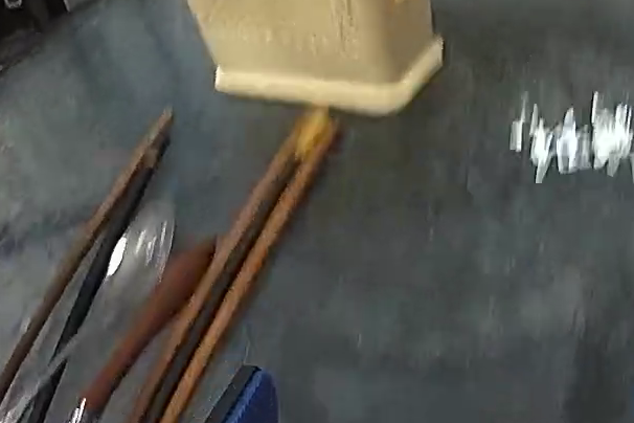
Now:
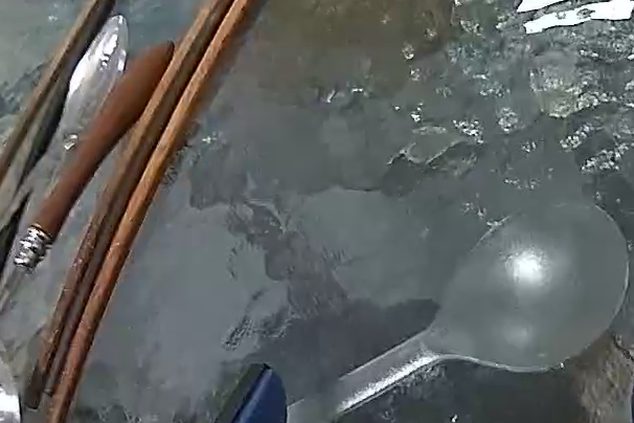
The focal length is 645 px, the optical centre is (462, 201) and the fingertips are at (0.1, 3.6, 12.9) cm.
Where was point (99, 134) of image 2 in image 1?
[144, 322]
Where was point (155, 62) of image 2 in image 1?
[199, 257]
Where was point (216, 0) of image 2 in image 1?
[258, 203]
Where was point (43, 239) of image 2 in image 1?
[89, 418]
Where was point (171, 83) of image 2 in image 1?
[215, 281]
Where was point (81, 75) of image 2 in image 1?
[125, 248]
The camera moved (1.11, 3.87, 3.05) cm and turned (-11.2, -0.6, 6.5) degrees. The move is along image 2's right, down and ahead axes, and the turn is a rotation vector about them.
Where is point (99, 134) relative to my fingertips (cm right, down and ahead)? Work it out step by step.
In image 1: (144, 322)
Lens distortion: too large to triangulate
Depth by eye ≈ 19.5 cm
Right of the camera ≈ -12.4 cm
Down from the camera ≈ -2.3 cm
From the fingertips = (right, down, depth) - fingertips = (-12.4, -2.3, 19.5) - (0.1, 3.6, 12.9) = (-12.5, -5.9, 6.6) cm
If I closed now, would that point be between the fingertips? no
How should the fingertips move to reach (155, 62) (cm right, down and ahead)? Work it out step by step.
In image 1: (199, 257)
Lens distortion: too large to triangulate
Depth by eye ≈ 21.7 cm
Right of the camera ≈ -11.5 cm
Down from the camera ≈ -5.2 cm
From the fingertips = (right, down, depth) - fingertips = (-11.5, -5.2, 21.7) - (0.1, 3.6, 12.9) = (-11.6, -8.8, 8.8) cm
If I closed now, would that point be between the fingertips? no
